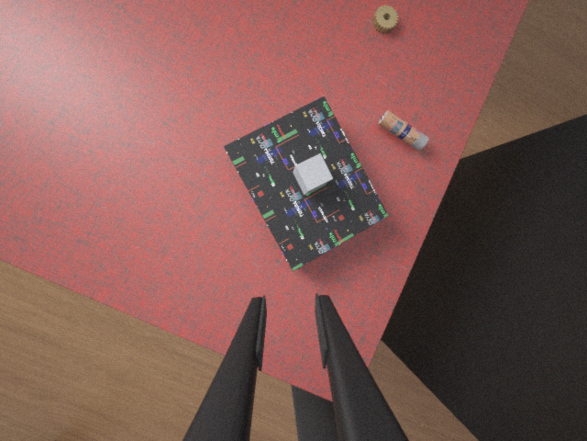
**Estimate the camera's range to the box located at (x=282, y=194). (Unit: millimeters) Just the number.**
275

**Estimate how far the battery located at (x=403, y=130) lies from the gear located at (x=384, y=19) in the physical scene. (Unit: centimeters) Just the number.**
16.4

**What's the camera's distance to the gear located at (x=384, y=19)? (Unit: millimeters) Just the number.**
325

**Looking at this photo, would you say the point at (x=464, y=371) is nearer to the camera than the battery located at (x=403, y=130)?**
No.

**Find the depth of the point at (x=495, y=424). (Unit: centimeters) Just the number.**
41.6

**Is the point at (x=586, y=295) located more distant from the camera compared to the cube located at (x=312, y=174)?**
Yes.

